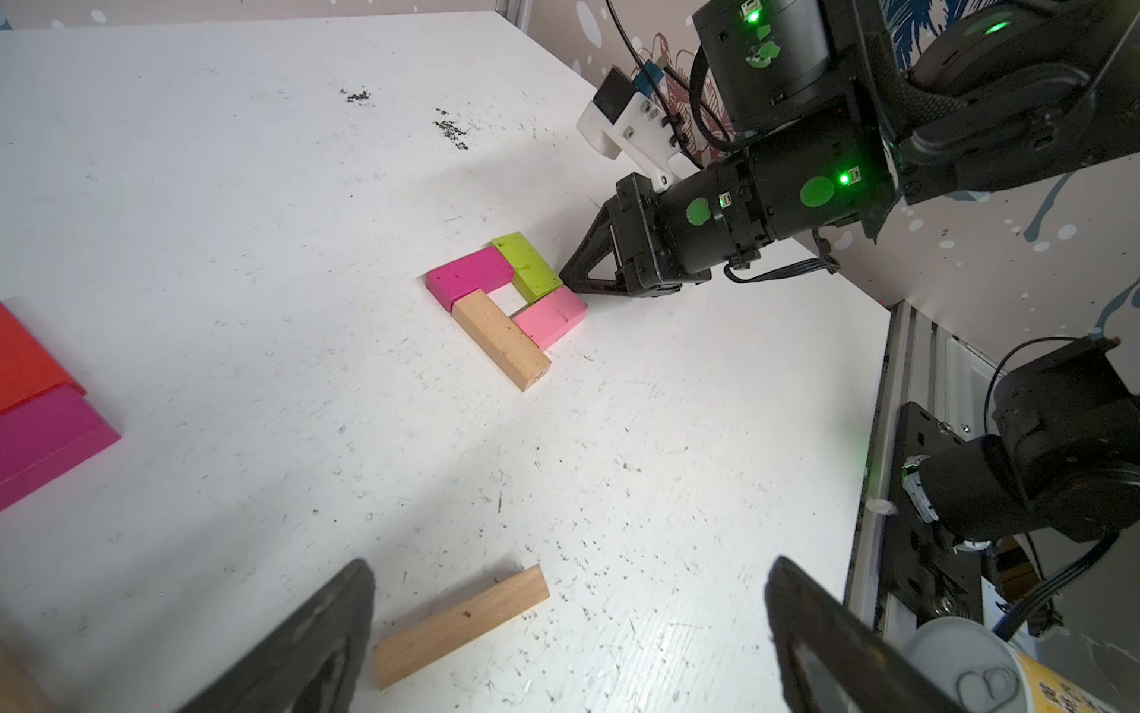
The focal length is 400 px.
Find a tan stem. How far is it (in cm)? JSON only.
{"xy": [502, 339], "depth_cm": 27.5}
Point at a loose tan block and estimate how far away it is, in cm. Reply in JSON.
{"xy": [459, 622], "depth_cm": 17.3}
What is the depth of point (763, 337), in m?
0.395
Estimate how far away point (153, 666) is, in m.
0.155
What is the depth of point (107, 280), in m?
0.227
